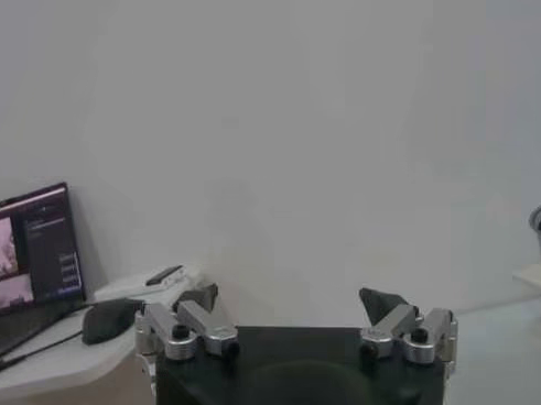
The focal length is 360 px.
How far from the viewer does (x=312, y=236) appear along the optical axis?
69.3 cm

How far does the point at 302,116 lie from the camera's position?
0.67m

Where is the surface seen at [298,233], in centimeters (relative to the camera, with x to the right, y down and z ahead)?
(5.3, 6.0, 69.7)

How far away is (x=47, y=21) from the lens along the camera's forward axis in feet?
2.46

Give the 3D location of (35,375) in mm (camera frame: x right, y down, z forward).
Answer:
(-281, 208, 434)

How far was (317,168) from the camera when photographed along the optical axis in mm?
676

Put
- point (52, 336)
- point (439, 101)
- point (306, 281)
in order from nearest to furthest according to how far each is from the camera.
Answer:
point (52, 336) → point (439, 101) → point (306, 281)

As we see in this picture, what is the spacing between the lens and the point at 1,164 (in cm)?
80.9

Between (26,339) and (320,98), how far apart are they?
2.102ft

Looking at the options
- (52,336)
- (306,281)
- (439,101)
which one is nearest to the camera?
(52,336)

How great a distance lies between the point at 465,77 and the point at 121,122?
652 millimetres

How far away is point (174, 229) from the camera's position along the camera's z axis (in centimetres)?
74.6

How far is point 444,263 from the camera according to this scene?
653 millimetres

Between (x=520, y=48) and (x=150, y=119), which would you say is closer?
(x=520, y=48)

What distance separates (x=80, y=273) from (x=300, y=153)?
1.698 ft

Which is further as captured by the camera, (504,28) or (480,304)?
(480,304)

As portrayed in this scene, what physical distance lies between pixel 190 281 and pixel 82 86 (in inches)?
18.11

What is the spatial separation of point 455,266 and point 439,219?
0.09m

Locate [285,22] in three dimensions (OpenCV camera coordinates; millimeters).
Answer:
(28, -327, 656)

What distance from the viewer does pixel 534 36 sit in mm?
583

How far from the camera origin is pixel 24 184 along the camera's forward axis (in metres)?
0.80

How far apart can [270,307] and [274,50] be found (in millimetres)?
494

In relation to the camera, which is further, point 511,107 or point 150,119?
point 150,119
